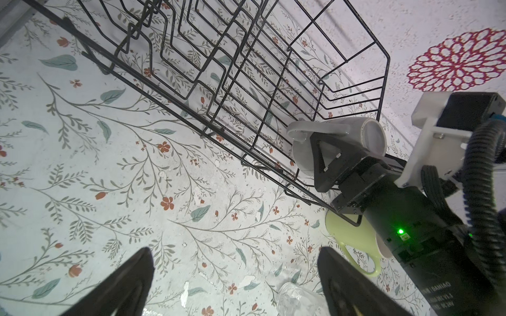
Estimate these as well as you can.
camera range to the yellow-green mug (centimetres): 32
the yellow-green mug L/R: right
